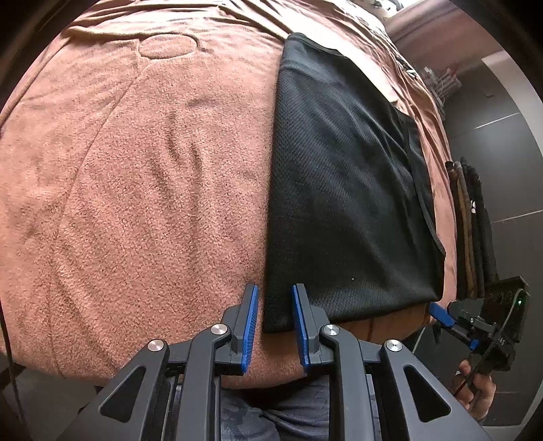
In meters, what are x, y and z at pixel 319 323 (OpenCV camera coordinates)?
(0.021, 0.039, 0.084)

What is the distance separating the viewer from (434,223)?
19.1cm

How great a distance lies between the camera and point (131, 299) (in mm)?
81

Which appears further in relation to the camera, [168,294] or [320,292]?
[320,292]

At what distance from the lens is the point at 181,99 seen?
0.358ft

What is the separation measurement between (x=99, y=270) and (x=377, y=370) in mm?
131

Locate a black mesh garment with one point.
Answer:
(343, 190)

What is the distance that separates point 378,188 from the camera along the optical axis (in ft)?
0.56

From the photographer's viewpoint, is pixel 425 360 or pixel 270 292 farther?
pixel 425 360

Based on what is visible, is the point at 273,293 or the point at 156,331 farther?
the point at 273,293

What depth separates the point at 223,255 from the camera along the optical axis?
0.357ft

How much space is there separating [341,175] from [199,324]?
13.9 cm

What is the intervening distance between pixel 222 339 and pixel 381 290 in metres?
0.13

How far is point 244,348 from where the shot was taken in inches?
2.78

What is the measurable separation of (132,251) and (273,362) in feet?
0.34

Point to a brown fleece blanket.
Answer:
(136, 190)

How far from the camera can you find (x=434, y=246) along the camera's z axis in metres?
0.18

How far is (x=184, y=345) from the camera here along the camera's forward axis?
0.07m

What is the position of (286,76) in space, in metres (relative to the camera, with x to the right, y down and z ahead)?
(0.013, -0.144, 0.149)
